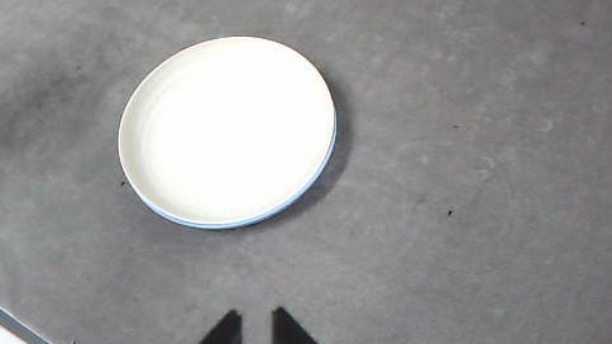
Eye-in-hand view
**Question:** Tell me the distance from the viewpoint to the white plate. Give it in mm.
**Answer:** 546 millimeters

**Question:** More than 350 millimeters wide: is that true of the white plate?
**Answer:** No

